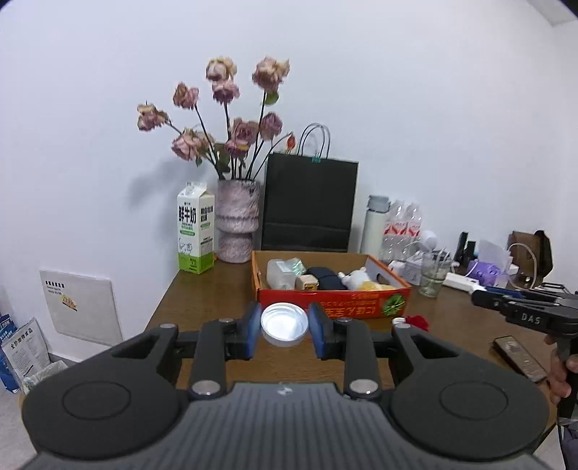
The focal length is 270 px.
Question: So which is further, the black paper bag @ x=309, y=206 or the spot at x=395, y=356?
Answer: The black paper bag @ x=309, y=206 lies farther out.

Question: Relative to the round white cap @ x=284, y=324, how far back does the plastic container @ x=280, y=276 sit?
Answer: About 42.8cm.

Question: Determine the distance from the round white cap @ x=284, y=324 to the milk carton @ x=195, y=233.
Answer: roughly 54.2cm

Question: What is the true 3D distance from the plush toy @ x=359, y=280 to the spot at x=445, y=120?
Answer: ~73.7cm

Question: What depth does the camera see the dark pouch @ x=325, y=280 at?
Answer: Close to 62.4cm.

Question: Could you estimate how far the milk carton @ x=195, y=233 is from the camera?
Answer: I'd estimate 63.1cm.

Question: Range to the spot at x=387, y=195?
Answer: About 87.1cm.

